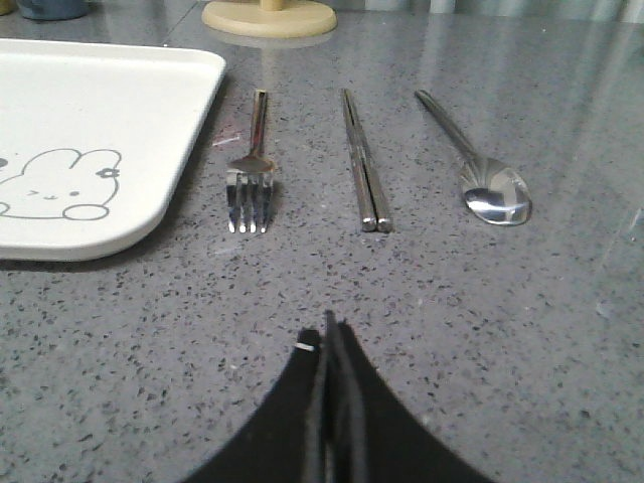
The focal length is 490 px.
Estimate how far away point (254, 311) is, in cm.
19.1
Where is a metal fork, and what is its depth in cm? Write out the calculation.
Pixel: (252, 172)
Edge pixels: (231, 161), (272, 161)
Size in the image = 272 - 231 = 41 px
True size ≈ 2.0 cm
Distance = focal length · true size / size in the image = 490 · 2.0 / 41 = 23.9 cm
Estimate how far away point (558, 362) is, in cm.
17.9
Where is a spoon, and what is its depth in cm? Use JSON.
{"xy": [477, 166], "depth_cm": 29.4}
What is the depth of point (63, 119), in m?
0.318
